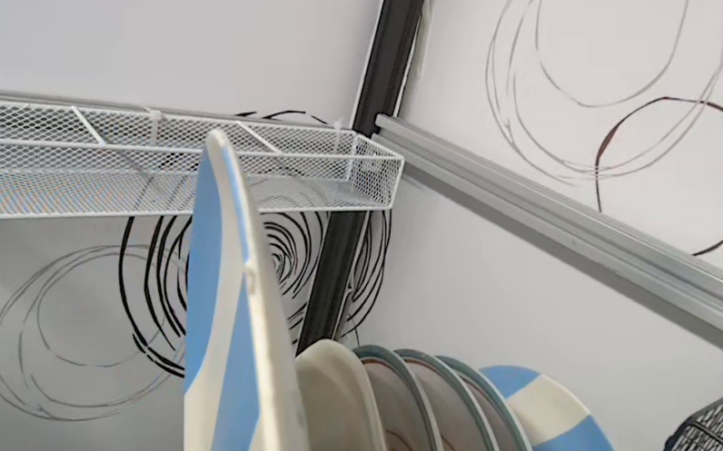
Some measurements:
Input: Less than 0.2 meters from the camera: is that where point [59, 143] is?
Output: nope
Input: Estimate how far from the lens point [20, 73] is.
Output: around 0.454 meters
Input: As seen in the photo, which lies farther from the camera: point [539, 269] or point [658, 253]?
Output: point [539, 269]
